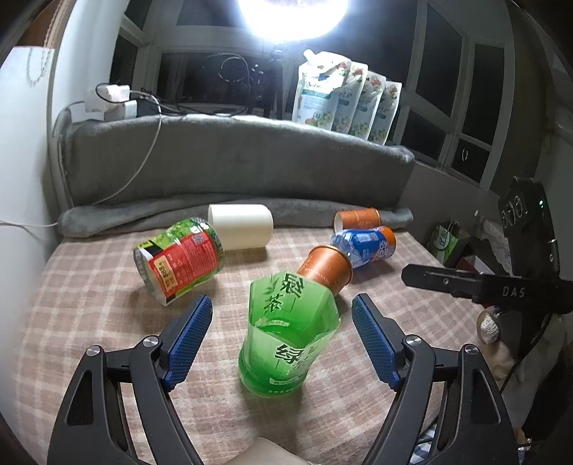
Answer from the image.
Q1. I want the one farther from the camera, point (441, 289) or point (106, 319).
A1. Point (106, 319) is the more distant one.

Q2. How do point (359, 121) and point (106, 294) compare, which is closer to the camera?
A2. Point (106, 294) sits closer.

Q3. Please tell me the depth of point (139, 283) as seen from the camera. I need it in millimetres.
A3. Approximately 252mm.

